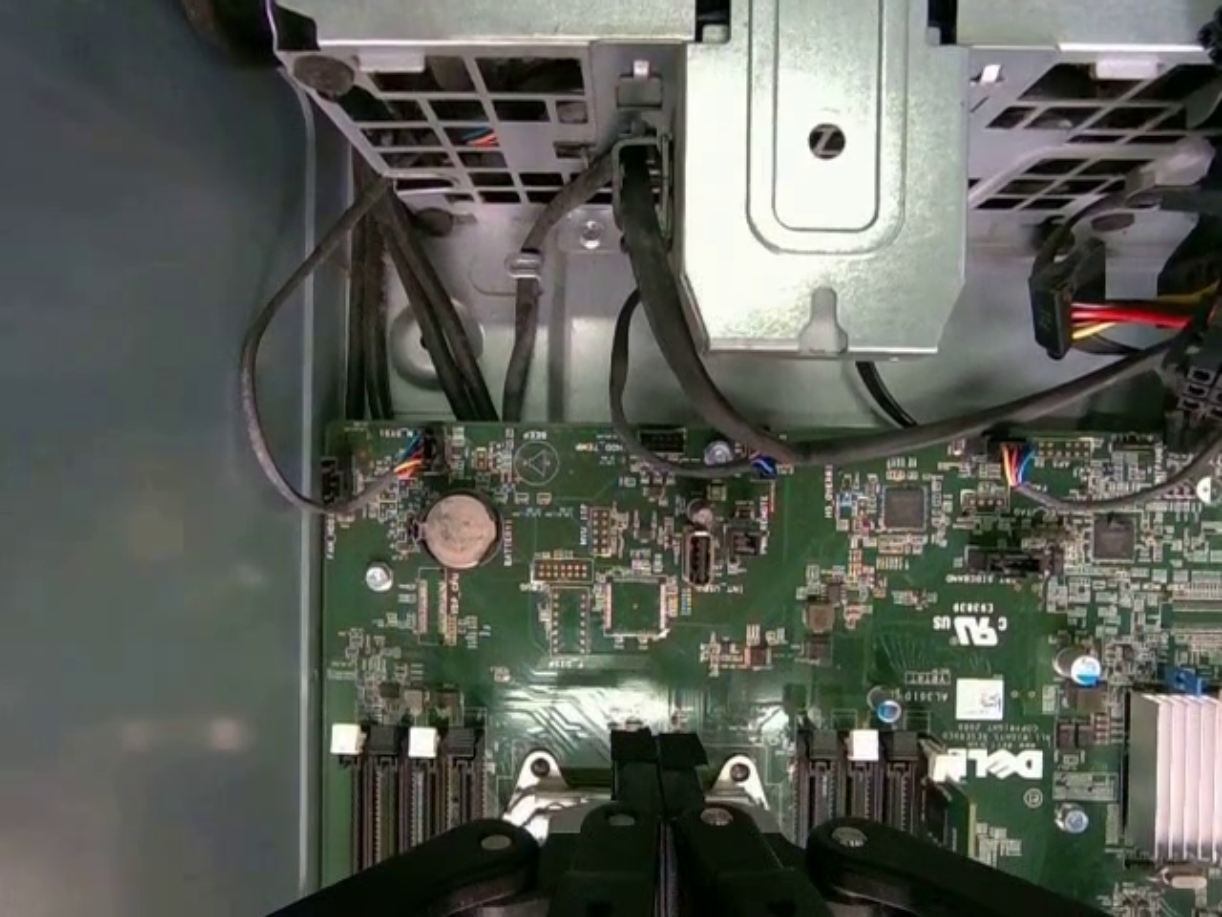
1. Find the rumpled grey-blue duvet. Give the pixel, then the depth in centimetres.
I'd need a view that shows the rumpled grey-blue duvet, and this one doesn't.
2. Is a coin battery visible?
yes
3. Locate the finned heatsink and estimate the distance from the camera (centimetres).
(1169, 774), 20.0 cm
